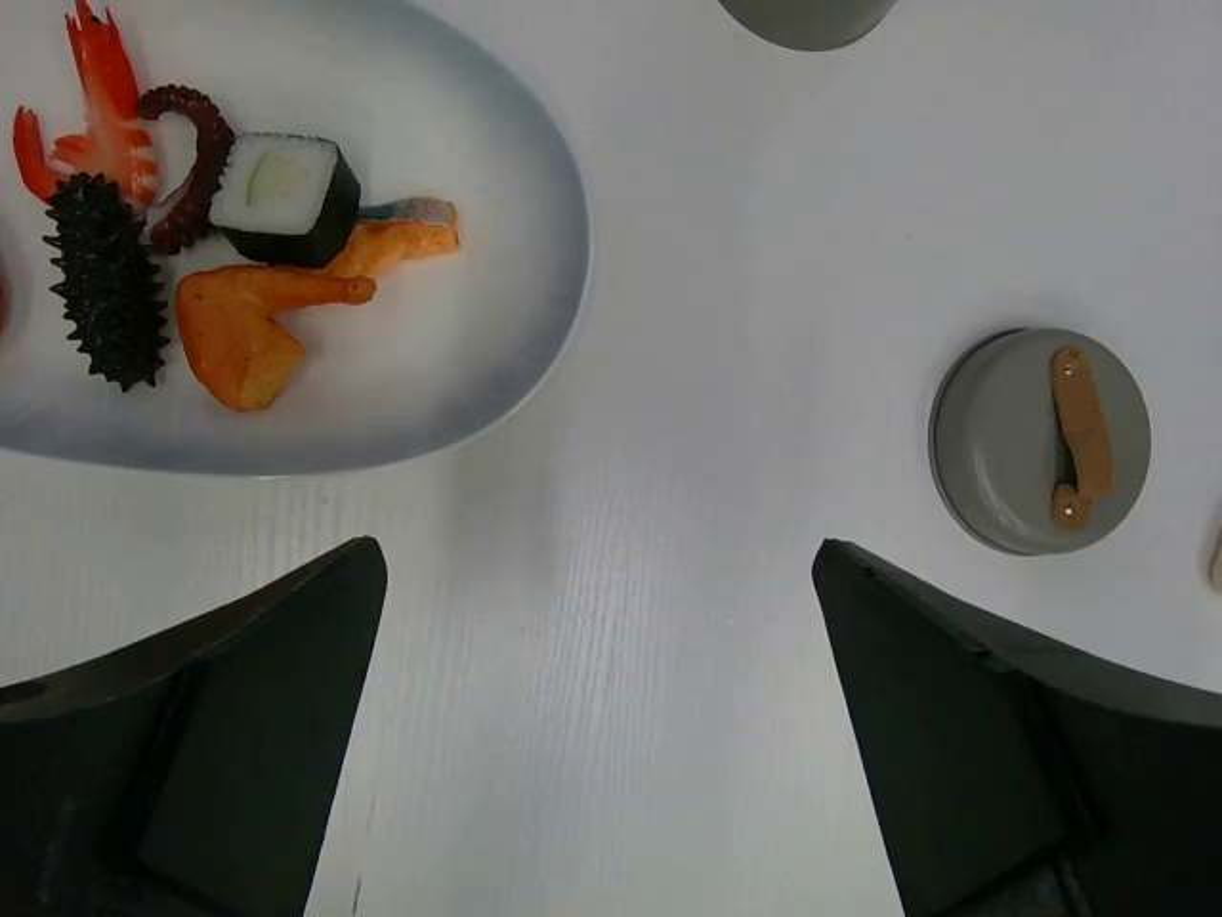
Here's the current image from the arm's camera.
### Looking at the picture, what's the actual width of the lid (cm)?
11 cm

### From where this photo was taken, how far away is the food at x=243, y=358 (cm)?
26 cm

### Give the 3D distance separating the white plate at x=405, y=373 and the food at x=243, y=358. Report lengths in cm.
6 cm

